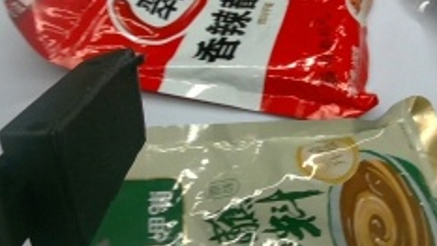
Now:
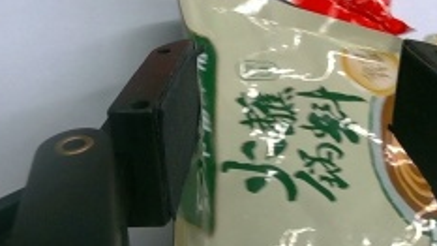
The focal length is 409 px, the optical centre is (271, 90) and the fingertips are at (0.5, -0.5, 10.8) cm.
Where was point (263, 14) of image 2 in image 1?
[224, 137]
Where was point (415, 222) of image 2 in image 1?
out of view
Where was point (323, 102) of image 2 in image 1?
[281, 204]
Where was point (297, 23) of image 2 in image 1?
[256, 135]
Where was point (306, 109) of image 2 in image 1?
[267, 214]
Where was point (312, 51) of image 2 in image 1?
[270, 158]
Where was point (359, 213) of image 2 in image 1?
out of view
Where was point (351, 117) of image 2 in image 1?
[309, 212]
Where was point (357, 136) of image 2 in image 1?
[318, 229]
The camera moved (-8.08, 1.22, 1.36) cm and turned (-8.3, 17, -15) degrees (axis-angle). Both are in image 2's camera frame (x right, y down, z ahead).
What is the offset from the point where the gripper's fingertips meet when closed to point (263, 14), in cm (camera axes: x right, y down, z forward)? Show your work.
Same point in image 1: (224, 137)
Lens distortion: small
With the camera's turn undone = (224, 137) rotated by (8.3, -17, 15) degrees = (91, 48)
Disparity in x = 91 - 263 = -172 px
Pixels from centre = 91 - 271 = -180 px
Depth = (focal length · move right - pixels from centre · move ahead) / disparity = (409 · (-8.08) - (-180) · 1.36) / (-172) = (-3304.72 - (-244.8)) / (-172) = -3059.92 / (-172) = 17.8 cm
Right of the camera = (x - centre x) · depth / focal length = (263 - 271) · 17.8 / 409 = -0.3 cm
Down from the camera = (y - centre y) · depth / focal length = (14 - 90) · 17.8 / 409 = -3.3 cm
Offset = (right, down, depth) - fingertips = (-0.3, -3.3, 17.8) - (0.5, -0.5, 10.8) = (-0.8, -2.8, 7.0) cm
Between the fingers? no
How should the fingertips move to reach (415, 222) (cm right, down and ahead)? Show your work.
Same point in image 1: out of view, so can't triangulate
Depth by eye ≈ 15.9 cm
Right of the camera = (x - centre x) · depth / focal length = (415 - 271) · 15.9 / 409 = 5.6 cm
Down from the camera = (y - centre y) · depth / focal length = (222 - 90) · 15.9 / 409 = 5.1 cm
Offset = (right, down, depth) - fingertips = (5.6, 5.1, 15.9) - (0.5, -0.5, 10.8) = (5.1, 5.6, 5.1) cm
Between the fingers? no
